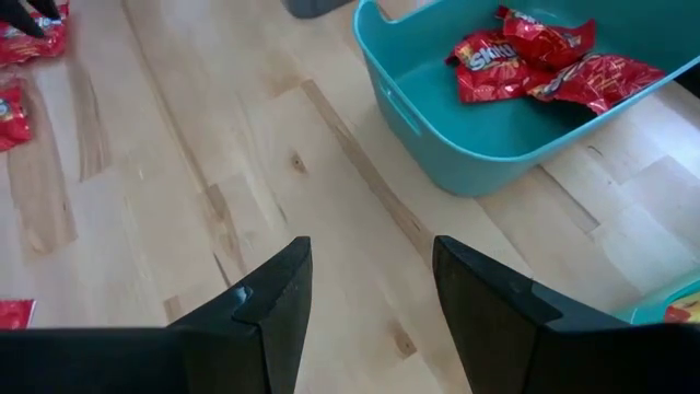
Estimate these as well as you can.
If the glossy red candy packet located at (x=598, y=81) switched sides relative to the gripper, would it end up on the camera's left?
Yes
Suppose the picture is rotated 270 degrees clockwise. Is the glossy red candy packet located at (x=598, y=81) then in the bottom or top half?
Top
